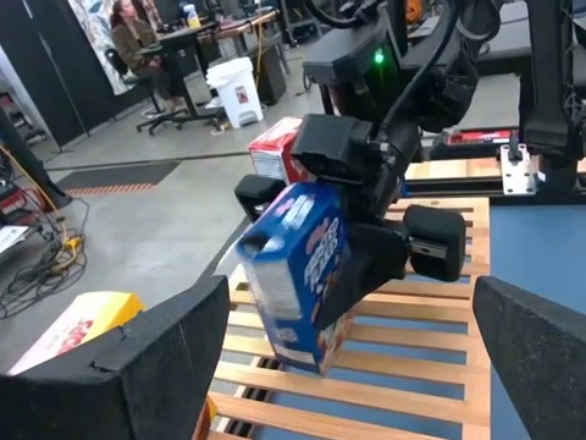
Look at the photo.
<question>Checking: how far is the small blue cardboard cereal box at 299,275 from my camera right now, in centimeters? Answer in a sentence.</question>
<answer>From where the picture was taken, the small blue cardboard cereal box at 299,275 is about 24.0 cm away.</answer>
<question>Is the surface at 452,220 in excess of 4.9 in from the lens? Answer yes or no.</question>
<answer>Yes.</answer>
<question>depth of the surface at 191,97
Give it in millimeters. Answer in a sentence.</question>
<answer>The distance from the camera to the surface at 191,97 is 4452 mm.</answer>
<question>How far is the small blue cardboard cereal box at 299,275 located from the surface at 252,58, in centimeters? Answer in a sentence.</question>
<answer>The real-world distance between the small blue cardboard cereal box at 299,275 and the surface at 252,58 is approximately 448.5 cm.</answer>
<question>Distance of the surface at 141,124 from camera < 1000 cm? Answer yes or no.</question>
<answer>Yes.</answer>
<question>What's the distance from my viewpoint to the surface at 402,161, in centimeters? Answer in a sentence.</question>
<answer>The range from the camera to the surface at 402,161 is 31.7 cm.</answer>
